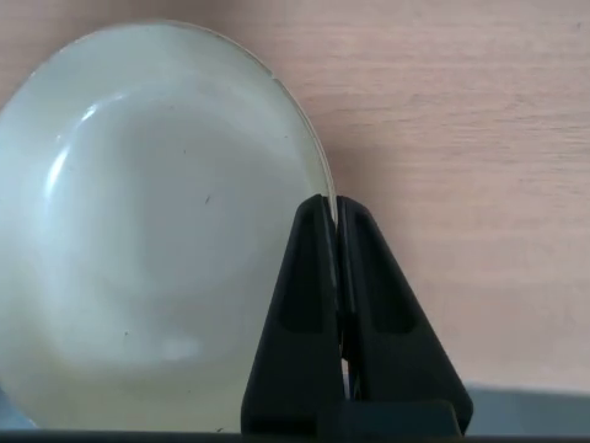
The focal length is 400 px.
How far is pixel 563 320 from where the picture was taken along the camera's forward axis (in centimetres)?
17.7

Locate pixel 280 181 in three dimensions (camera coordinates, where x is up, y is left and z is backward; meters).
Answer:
(0.015, 0.005, -0.152)

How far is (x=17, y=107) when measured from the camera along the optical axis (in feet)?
0.52

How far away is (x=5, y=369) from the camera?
15.1 cm

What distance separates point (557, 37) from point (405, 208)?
104mm

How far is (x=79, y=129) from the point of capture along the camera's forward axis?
0.17 m

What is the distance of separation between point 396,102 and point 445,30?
0.04 meters

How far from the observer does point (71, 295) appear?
16.8 centimetres

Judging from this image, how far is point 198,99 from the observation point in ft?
0.51

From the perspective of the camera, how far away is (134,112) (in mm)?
163

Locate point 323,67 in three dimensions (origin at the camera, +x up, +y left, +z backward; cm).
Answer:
(7.4, -1.4, -19.1)

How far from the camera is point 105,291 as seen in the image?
169 mm

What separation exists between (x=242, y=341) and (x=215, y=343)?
0.01 metres

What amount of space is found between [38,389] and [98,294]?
0.130 ft

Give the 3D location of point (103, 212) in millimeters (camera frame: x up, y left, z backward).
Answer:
(4, 80, -170)

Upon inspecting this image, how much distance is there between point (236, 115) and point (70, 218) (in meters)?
0.08

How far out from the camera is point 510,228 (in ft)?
0.59

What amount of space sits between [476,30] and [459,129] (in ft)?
0.16
